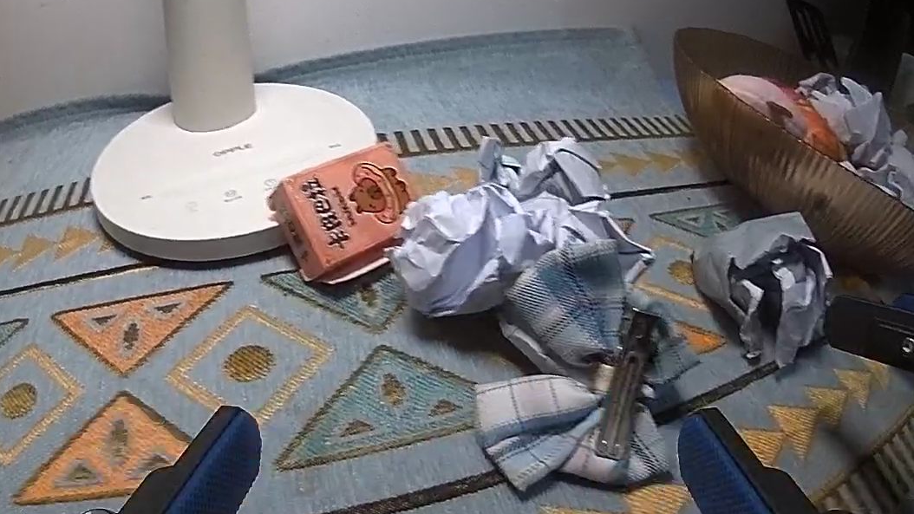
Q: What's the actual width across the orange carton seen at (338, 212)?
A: 5.6 centimetres
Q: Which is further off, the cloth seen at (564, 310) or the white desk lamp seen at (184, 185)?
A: the white desk lamp
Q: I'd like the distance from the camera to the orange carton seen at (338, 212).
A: 20.8 centimetres
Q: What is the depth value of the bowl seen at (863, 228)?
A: 20.3 centimetres
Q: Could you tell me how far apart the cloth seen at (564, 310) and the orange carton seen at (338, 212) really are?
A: 9.8 centimetres
